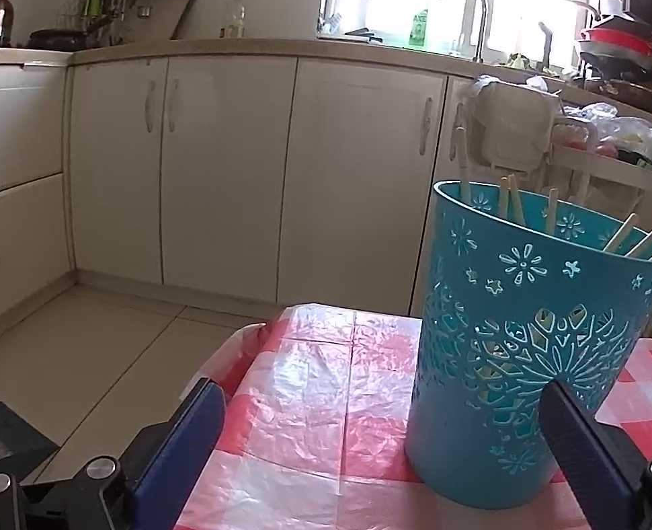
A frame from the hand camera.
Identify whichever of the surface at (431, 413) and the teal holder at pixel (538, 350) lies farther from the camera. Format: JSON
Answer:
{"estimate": "surface at (431, 413)"}
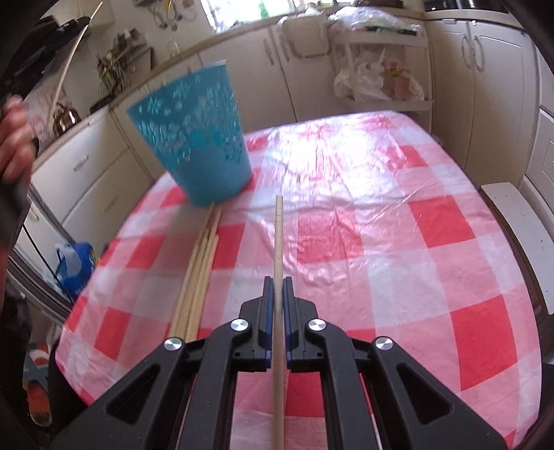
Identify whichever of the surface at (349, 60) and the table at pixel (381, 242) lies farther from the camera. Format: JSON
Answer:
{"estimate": "surface at (349, 60)"}
